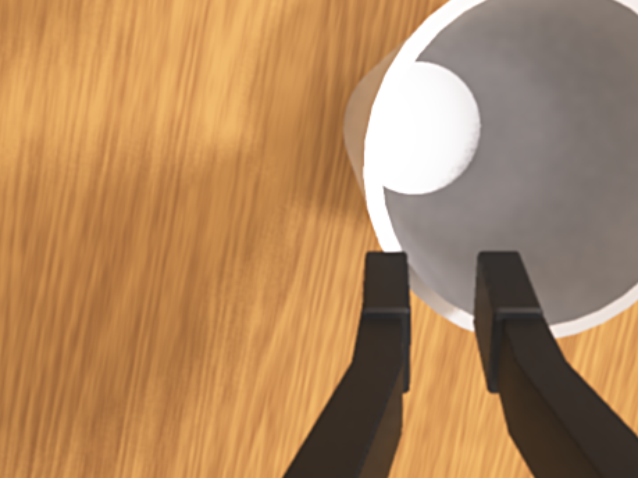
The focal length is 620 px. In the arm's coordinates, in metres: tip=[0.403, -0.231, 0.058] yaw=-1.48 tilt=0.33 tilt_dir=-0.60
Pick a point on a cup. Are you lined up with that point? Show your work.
Cup: at (535, 145)
Where the gripper would land: (408, 254)
Gap right in the picture ~ 0.054 m
Gap up in the picture ~ 0.018 m
Picture right, in the arm's axes = (cos(yaw), sin(yaw)) = (cos(-1.48), sin(-1.48)) = (0.091, -0.996)
Picture up, in the arm's axes = (-sin(yaw), cos(yaw)) = (0.996, 0.091)
Move = gap right * picture right + gap up * picture up = 0.054 * (0.091, -0.996) + 0.018 * (0.996, 0.091) = (0.023, -0.052) m
Target = tip + move = (0.403, -0.231) + (0.023, -0.052) = (0.426, -0.283) m
Length of the move = sqrt(0.023**2 + (-0.052)**2) = 0.057 m
Lined up (within 0.02 m)? 0.057 >= 0.02, so no
